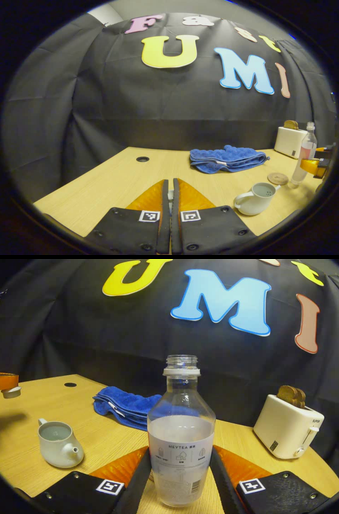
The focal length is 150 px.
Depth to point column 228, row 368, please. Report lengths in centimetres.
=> 42.5 cm.
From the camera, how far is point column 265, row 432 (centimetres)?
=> 32.4 cm.
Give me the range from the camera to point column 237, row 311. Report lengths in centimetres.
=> 38.1 cm.
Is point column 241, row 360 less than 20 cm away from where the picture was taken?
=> No.
